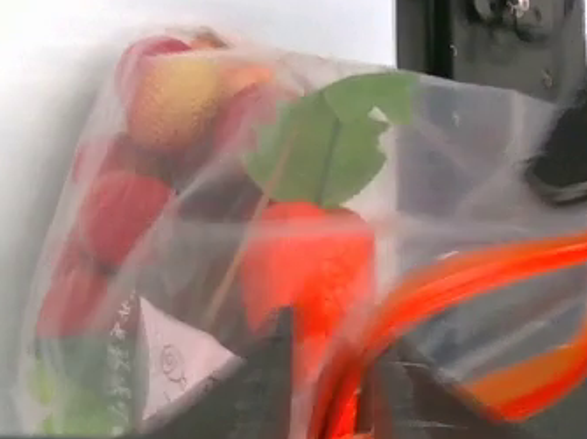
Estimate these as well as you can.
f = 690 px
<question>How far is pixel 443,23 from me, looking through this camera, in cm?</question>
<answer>44.3 cm.</answer>
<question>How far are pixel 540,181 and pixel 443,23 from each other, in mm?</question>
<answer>314 mm.</answer>
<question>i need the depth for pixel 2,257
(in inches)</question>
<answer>12.8 in.</answer>
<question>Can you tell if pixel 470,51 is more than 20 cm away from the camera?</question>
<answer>Yes.</answer>
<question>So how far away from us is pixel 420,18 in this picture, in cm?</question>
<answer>44.3 cm.</answer>
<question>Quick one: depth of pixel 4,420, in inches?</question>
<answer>12.5 in.</answer>
